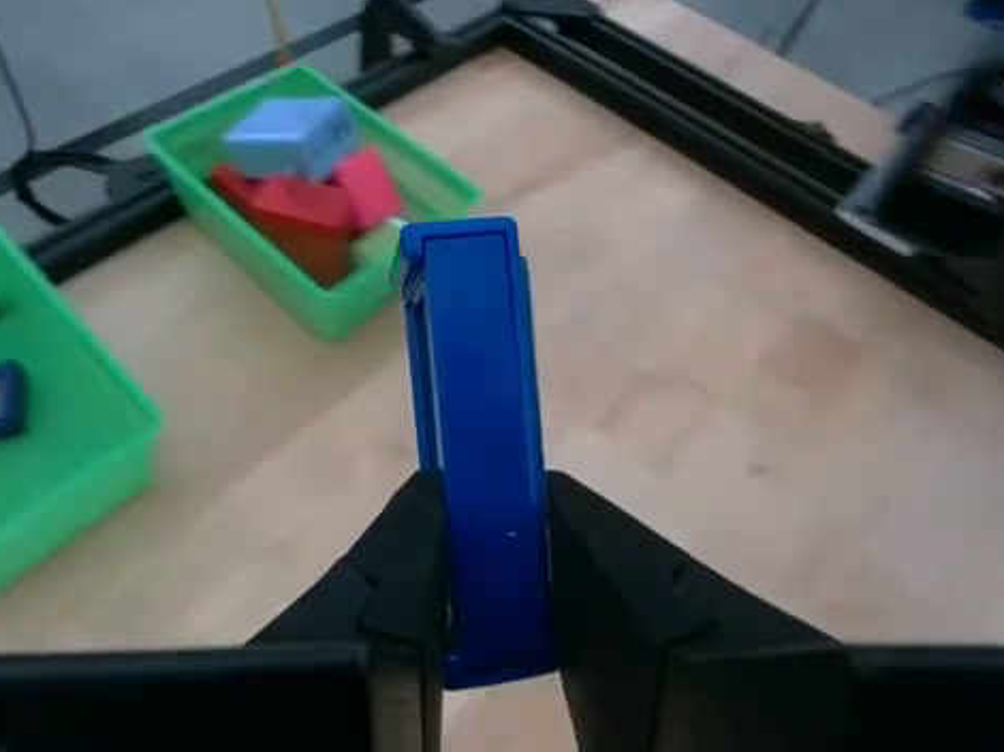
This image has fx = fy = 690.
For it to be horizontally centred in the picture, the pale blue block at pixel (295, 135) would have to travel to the right.
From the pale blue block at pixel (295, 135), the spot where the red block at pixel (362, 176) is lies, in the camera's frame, 3.2 centimeters right, 1.5 centimeters down and 2.0 centimeters forward.
